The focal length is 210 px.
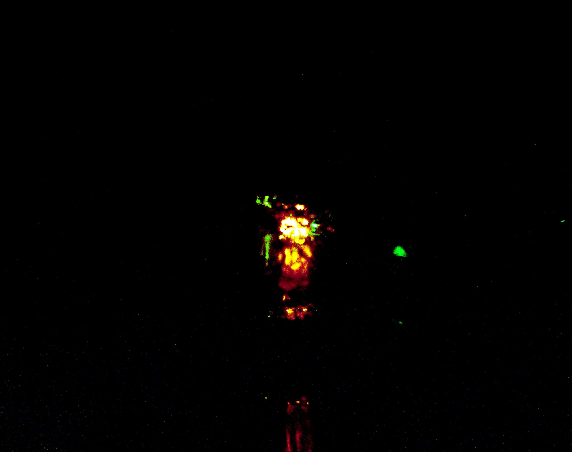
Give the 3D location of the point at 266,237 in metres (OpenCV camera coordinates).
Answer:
(-5.35, 2.95, 49.37)

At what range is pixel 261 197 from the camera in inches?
1766

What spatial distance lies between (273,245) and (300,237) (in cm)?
258

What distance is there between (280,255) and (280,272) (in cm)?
384

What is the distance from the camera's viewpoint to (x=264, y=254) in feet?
35.7

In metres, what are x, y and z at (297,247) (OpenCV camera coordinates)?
(0.58, 1.88, 17.68)

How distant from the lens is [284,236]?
57.7ft

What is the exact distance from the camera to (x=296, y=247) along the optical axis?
697 inches

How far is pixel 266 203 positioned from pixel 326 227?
14775 mm

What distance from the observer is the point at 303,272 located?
6.91 metres

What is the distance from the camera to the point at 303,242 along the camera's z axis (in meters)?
17.7

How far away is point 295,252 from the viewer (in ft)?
57.8

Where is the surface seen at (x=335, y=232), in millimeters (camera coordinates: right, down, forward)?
(5970, 986, 28395)

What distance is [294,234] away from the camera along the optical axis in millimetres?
17637

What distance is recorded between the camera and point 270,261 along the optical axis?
894cm

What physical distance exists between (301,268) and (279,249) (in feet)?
17.9
